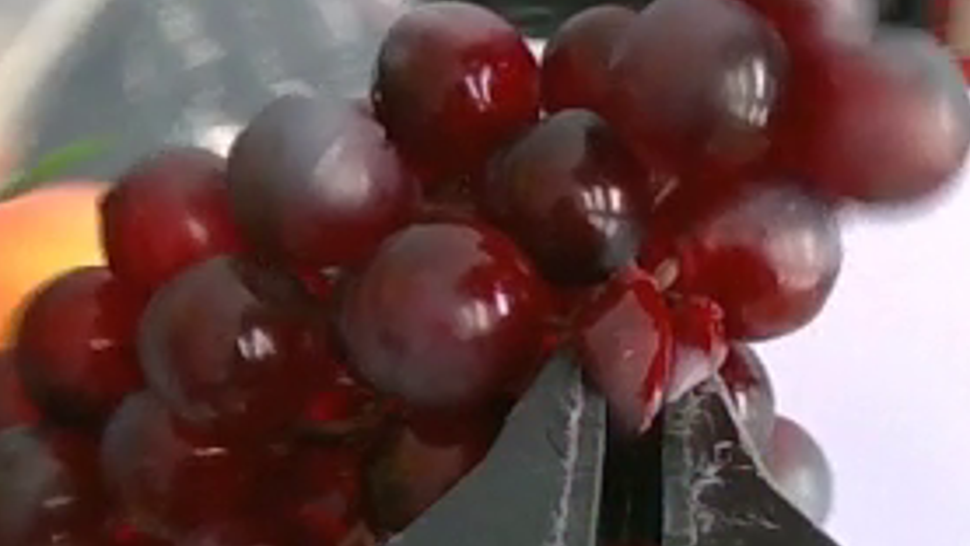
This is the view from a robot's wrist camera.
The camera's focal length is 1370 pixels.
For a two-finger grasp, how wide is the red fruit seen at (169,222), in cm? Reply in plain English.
From the image, the width of the red fruit seen at (169,222) is estimated at 1.5 centimetres.
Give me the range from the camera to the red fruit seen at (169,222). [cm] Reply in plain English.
The z-distance from the camera to the red fruit seen at (169,222) is 15.3 centimetres.
